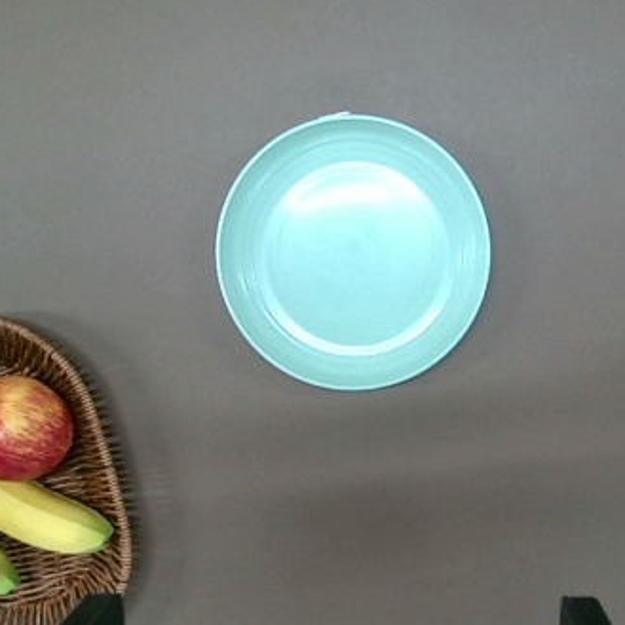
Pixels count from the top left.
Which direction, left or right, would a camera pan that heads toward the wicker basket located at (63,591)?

Left

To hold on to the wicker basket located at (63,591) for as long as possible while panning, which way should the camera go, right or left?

Left

